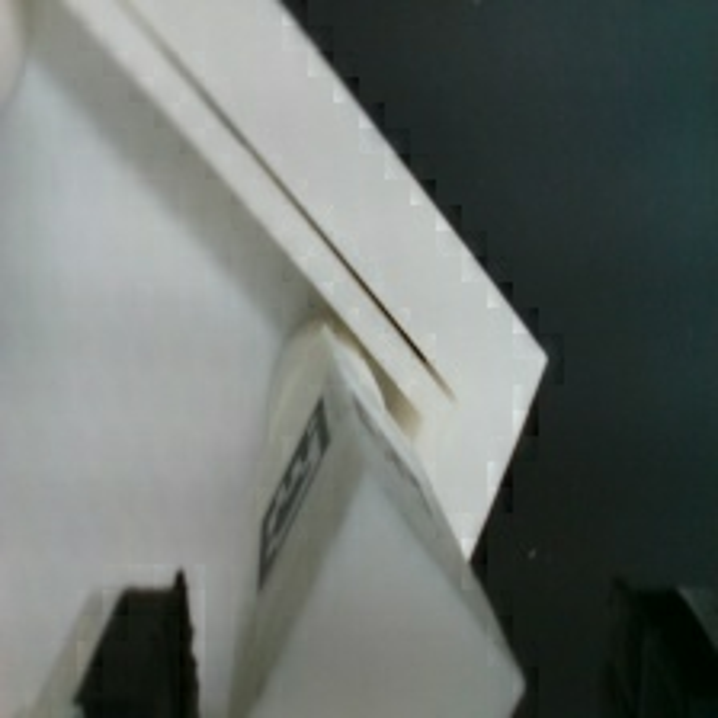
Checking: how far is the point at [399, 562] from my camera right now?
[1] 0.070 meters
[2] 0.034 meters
1
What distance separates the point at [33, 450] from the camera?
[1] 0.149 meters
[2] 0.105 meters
1
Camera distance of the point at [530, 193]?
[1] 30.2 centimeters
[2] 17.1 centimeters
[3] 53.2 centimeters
2
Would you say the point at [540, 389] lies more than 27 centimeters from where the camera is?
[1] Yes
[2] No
2
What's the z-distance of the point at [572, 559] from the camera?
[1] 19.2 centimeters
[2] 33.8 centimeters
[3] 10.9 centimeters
1
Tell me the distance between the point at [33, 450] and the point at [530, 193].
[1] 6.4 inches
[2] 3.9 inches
1
